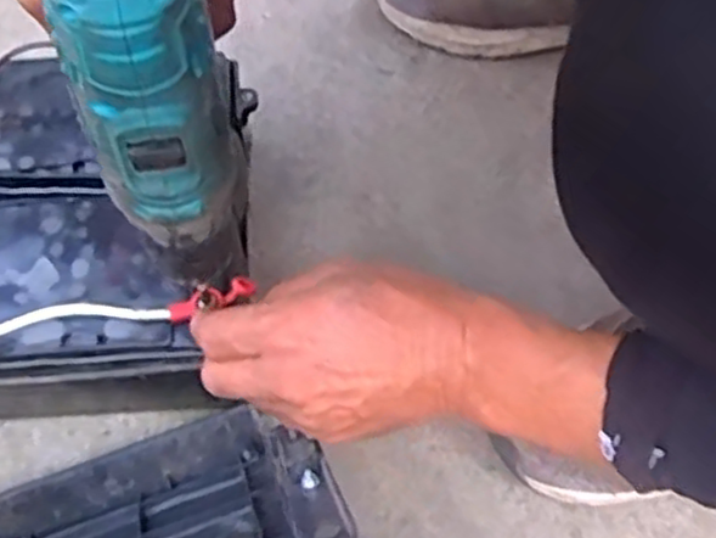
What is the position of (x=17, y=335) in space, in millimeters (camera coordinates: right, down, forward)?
(-176, 35, 449)

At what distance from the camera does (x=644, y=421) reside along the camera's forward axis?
1.104 feet

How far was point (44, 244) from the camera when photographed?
474 mm

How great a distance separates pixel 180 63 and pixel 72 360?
0.778 feet

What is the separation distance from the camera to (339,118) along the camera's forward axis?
0.65 m

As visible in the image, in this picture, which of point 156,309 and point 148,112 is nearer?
point 148,112

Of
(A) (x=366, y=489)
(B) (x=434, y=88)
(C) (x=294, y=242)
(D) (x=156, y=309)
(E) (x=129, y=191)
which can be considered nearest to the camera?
(E) (x=129, y=191)

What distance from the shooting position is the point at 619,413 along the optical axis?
0.34 meters

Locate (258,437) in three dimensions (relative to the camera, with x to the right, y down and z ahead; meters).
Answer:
(-0.060, 0.102, 0.522)

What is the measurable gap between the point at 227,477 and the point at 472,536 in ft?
0.49

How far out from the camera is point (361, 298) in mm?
388

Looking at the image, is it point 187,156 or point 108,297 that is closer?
point 187,156

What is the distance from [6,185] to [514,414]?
314 millimetres

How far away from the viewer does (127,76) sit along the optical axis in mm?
269

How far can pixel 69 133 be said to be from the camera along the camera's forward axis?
499mm

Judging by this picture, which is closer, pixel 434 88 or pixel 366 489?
pixel 366 489

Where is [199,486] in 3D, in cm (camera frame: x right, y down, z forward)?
(-9.3, 12.8, 50.8)

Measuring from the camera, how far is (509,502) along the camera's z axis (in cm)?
52.3

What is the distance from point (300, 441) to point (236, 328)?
8.0cm

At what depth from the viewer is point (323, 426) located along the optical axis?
39.0 centimetres

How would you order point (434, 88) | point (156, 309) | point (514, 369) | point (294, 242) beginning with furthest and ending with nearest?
1. point (434, 88)
2. point (294, 242)
3. point (156, 309)
4. point (514, 369)

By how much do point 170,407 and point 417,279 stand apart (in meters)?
0.21

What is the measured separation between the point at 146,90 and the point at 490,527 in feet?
1.15
